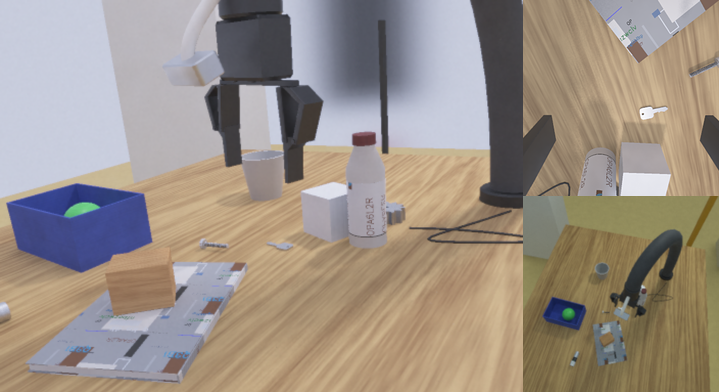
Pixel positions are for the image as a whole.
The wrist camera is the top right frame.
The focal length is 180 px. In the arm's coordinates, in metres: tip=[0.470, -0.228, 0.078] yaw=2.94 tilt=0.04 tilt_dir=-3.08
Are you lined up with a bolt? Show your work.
Bolt: at (715, 63)
Spot straight below the gripper: (621, 78)
Offset right in the image ≈ 0.120 m
Offset up in the image ≈ 0.021 m
Image right, in the arm's axes = (cos(yaw), sin(yaw)) = (cos(2.94), sin(2.94)) = (-0.980, 0.200)
Image up, in the arm's axes = (-sin(yaw), cos(yaw)) = (-0.200, -0.980)
Move = offset right × image right + offset up × image up = 0.120 × (-0.980, 0.200) + 0.021 × (-0.200, -0.980) = (-0.122, 0.003) m
Target = tip + move = (0.470, -0.228) + (-0.122, 0.003) = (0.348, -0.225) m
Distance to move = √((-0.122)² + 0.003²) = 0.122 m
Lined up (within 0.02 m)? 0.122 ≥ 0.02, so no
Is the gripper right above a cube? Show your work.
Cube: at (643, 170)
Spot straight below the gripper: (621, 78)
Offset right in the image ≈ 0.026 m
Offset up in the image ≈ -0.108 m
Image right, in the arm's axes = (cos(yaw), sin(yaw)) = (cos(2.94), sin(2.94)) = (-0.980, 0.200)
Image up, in the arm's axes = (-sin(yaw), cos(yaw)) = (-0.200, -0.980)
Move = offset right × image right + offset up × image up = 0.026 × (-0.980, 0.200) + (-0.108) × (-0.200, -0.980) = (-0.004, 0.111) m
Target = tip + move = (0.470, -0.228) + (-0.004, 0.111) = (0.466, -0.117) m
Distance to move = √((-0.004)² + 0.111²) = 0.111 m
Lined up (within 0.02 m)? 0.111 ≥ 0.02, so no
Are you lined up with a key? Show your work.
Key: at (650, 111)
Spot straight below the gripper: (621, 78)
Offset right in the image ≈ 0.041 m
Offset up in the image ≈ -0.051 m
Image right, in the arm's axes = (cos(yaw), sin(yaw)) = (cos(2.94), sin(2.94)) = (-0.980, 0.200)
Image up, in the arm's axes = (-sin(yaw), cos(yaw)) = (-0.200, -0.980)
Move = offset right × image right + offset up × image up = 0.041 × (-0.980, 0.200) + (-0.051) × (-0.200, -0.980) = (-0.030, 0.058) m
Target = tip + move = (0.470, -0.228) + (-0.030, 0.058) = (0.440, -0.170) m
Distance to move = √((-0.030)² + 0.058²) = 0.065 m
Lined up (within 0.02 m)? 0.065 ≥ 0.02, so no
